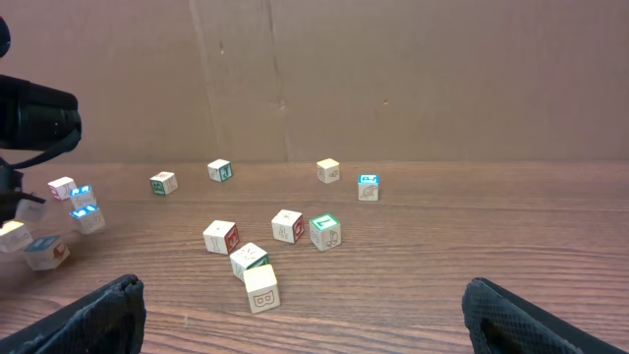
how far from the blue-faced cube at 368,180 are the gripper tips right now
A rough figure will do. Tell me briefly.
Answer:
Looks like 16 in.
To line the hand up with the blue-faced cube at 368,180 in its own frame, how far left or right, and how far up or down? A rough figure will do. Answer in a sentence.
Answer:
Move the gripper 3 in to the right and 5 in down.
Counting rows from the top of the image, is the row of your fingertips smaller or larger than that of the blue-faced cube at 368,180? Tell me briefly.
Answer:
The row number is larger for the fingertips.
